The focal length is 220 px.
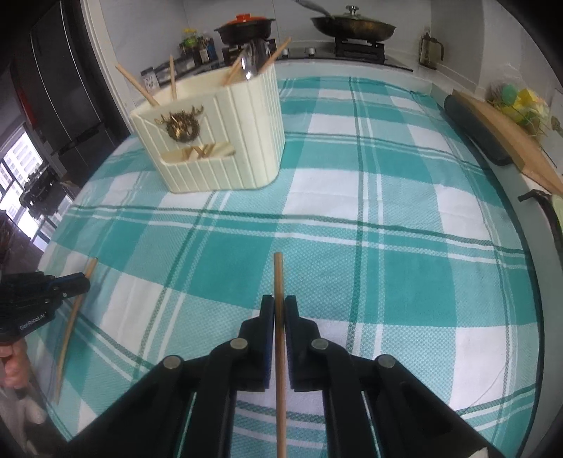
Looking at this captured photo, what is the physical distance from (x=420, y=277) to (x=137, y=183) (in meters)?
0.407

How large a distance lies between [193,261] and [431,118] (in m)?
0.517

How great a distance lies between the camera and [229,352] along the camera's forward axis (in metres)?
0.066

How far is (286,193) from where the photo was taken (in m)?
0.230

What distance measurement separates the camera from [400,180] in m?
0.220

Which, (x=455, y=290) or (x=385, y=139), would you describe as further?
(x=385, y=139)

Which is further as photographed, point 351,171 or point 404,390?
point 351,171

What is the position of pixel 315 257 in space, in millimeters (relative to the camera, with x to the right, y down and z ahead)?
(32, 11, 185)

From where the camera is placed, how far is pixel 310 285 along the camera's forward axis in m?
0.171

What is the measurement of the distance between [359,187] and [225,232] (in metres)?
0.152

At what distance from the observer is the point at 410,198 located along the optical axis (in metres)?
0.205

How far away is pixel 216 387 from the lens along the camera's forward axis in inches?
1.97

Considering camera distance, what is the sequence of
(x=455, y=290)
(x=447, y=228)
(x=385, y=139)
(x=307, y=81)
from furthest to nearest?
(x=307, y=81) > (x=385, y=139) > (x=447, y=228) > (x=455, y=290)

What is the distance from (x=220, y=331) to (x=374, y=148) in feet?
0.955

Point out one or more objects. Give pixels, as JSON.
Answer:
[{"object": "lidded pan", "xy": [352, 23]}, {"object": "red lid", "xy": [242, 19]}]

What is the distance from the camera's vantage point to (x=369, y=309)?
0.152m

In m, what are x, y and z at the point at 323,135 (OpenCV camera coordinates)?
(0.069, -0.162, 0.290)

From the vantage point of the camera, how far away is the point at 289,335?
0.080 m
